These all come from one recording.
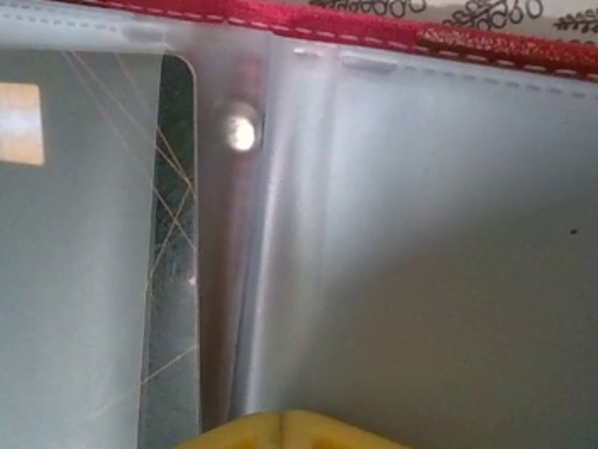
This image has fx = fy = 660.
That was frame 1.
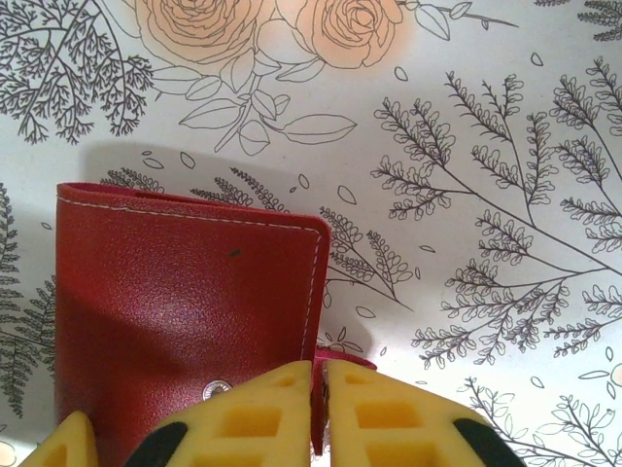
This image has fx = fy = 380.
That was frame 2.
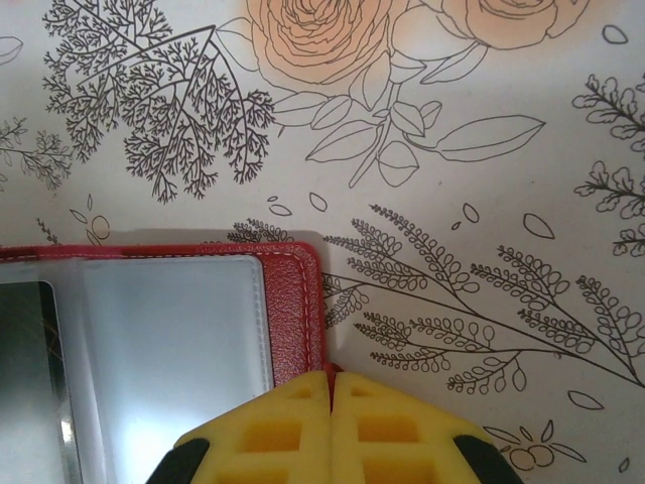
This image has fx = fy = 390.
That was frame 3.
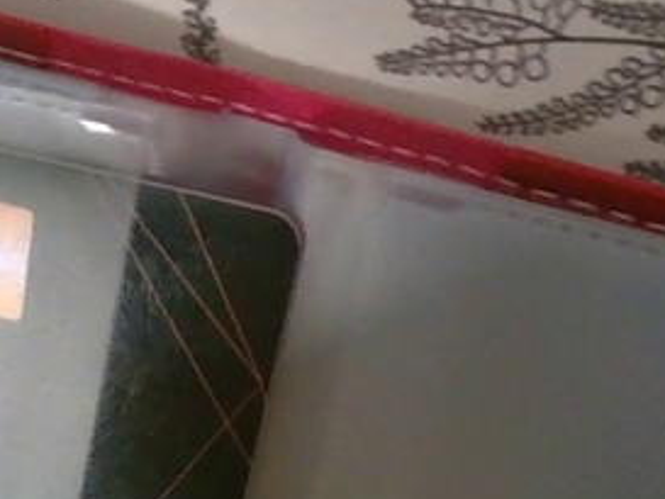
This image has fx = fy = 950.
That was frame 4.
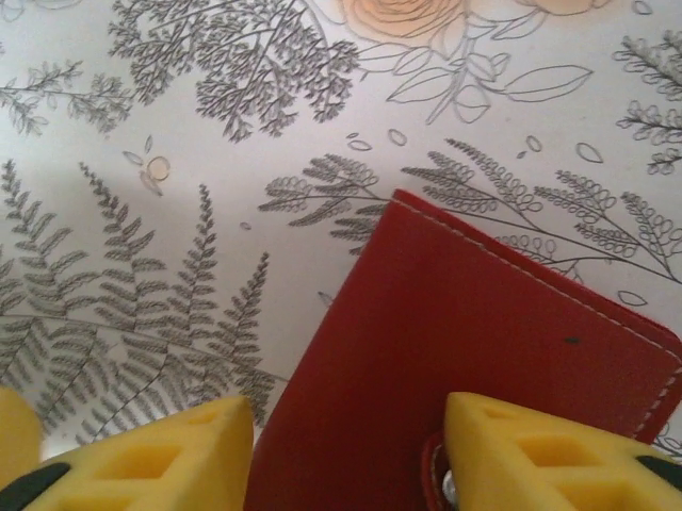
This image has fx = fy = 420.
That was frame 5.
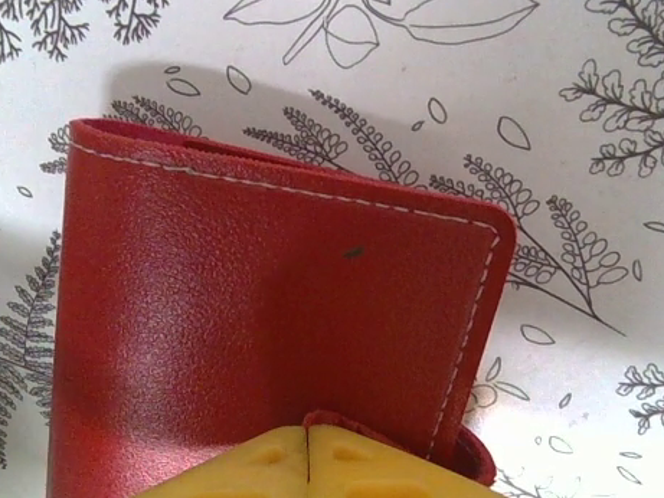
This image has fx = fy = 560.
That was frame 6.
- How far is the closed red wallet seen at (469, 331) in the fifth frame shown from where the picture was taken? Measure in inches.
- 3 inches.
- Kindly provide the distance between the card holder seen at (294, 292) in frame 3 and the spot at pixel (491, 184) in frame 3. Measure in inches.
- 2 inches.
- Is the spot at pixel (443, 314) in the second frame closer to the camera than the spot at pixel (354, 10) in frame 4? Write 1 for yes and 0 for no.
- 0
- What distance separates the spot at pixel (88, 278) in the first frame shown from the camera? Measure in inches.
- 4 inches.
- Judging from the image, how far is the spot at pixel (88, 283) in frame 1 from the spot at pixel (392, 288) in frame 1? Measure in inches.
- 2 inches.
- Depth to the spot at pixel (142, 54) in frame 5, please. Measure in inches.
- 5 inches.
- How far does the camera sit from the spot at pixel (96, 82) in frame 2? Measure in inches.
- 4 inches.
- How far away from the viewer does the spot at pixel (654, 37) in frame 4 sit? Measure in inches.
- 3 inches.
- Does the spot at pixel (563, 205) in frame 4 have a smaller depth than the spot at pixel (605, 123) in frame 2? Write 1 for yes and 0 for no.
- 1
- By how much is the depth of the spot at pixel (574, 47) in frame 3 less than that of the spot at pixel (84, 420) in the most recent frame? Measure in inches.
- 1 inch.
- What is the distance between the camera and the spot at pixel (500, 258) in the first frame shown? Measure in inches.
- 3 inches.
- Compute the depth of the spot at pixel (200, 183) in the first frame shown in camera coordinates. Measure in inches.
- 4 inches.
